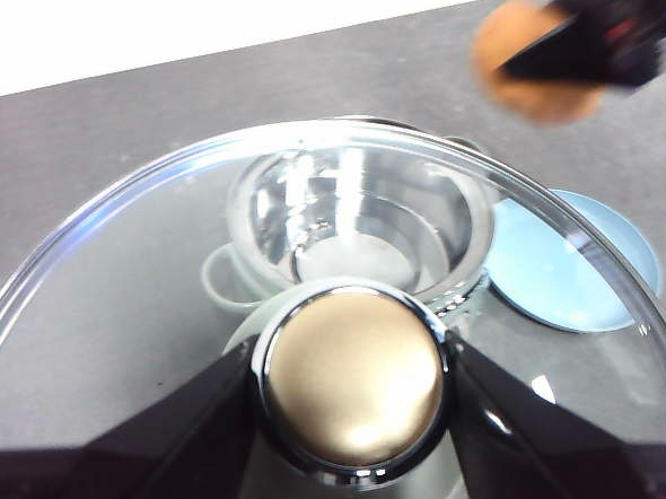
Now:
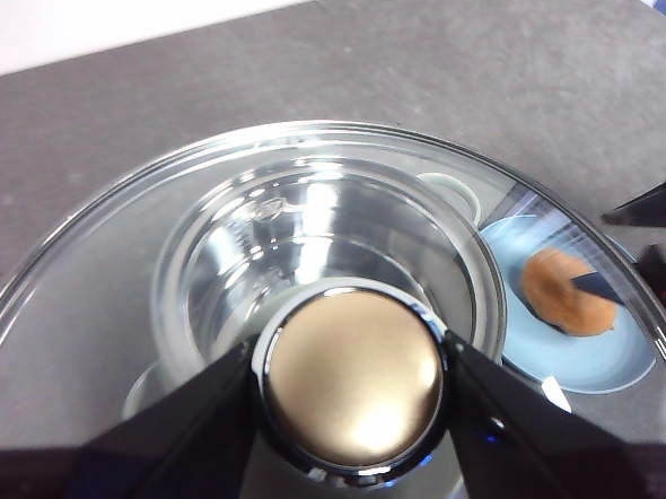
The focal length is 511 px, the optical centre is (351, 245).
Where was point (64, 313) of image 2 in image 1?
[159, 239]
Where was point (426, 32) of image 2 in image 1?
[472, 47]
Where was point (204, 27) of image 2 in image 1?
[283, 40]
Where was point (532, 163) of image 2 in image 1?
[557, 154]
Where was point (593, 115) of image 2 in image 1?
[621, 119]
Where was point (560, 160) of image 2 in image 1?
[584, 154]
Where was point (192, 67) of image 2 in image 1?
[271, 70]
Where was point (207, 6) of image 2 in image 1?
[286, 22]
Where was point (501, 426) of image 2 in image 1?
on the gripper
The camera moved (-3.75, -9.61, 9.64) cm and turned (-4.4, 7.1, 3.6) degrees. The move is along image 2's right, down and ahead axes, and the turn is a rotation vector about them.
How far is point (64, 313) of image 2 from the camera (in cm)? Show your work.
Same point in image 1: (159, 239)
Lens distortion: small
With the camera's turn undone = (159, 239) rotated by (4.4, -7.1, -3.6) degrees = (81, 213)
Disparity in y = 213 - 313 = -100 px
Pixels from centre = 213 - 245 = -32 px
Depth = (focal length × move down - pixels from centre × move ahead) / disparity = (511 × (-9.61) - (-32) × 9.64) / (-100) = (-4910.71 - (-308.48)) / (-100) = -4602.23 / (-100) = 46.0 cm
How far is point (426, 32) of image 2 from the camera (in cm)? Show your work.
Same point in image 1: (472, 47)
Lens distortion: small
With the camera's turn undone = (472, 47) rotated by (4.4, -7.1, -3.6) degrees = (396, 0)
Disparity in y = 0 - 32 = -32 px
Pixels from centre = 0 - 245 = -245 px
Depth = (focal length × move down - pixels from centre × move ahead) / disparity = (511 × (-9.61) - (-245) × 9.64) / (-32) = (-4910.71 - (-2361.8)) / (-32) = -2548.91 / (-32) = 79.7 cm
